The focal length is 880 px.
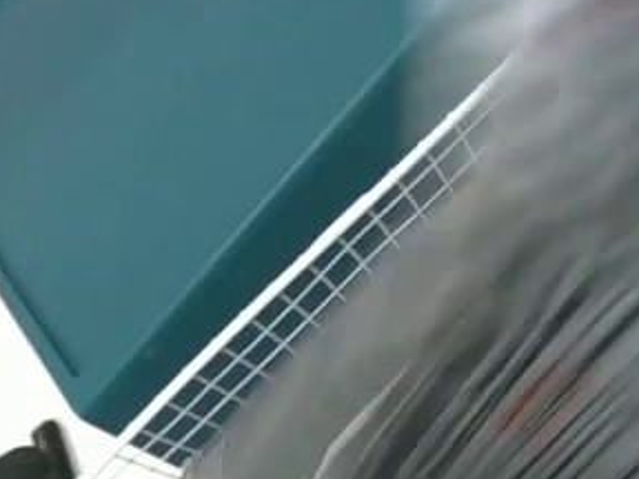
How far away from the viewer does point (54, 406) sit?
68.0 cm

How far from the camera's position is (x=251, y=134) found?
35.2 centimetres

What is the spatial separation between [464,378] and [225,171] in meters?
0.268

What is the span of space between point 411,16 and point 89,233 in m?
0.158

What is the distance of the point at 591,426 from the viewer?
8.3cm

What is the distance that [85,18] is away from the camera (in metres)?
0.469

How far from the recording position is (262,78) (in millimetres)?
367

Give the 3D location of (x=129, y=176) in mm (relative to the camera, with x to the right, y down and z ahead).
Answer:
(-82, -27, 381)

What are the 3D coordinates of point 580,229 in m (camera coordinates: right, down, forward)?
(0.026, -0.001, 0.090)

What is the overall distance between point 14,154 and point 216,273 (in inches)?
6.74

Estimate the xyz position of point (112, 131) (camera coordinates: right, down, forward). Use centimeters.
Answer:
(-9.5, -4.8, 40.5)

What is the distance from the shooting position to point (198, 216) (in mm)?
344

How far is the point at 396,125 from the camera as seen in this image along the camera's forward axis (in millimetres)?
342

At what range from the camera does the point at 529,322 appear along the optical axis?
0.089 meters

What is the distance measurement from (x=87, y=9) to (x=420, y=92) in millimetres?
217

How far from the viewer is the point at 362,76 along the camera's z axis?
0.336 m

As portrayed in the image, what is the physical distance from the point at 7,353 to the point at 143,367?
1.540 feet

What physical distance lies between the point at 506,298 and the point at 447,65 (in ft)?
0.865
